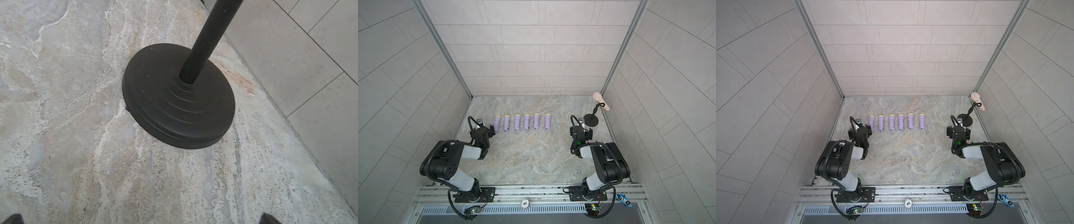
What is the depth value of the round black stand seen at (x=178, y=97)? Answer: 231 mm.
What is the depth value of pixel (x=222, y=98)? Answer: 258 mm.
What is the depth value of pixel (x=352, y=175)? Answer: 277 mm.
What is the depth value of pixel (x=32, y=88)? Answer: 191 mm.
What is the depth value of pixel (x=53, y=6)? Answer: 259 mm.
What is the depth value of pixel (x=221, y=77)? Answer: 276 mm.
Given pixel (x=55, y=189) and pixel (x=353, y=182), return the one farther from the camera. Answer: Pixel (x=353, y=182).
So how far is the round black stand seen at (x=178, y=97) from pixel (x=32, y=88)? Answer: 135 mm.
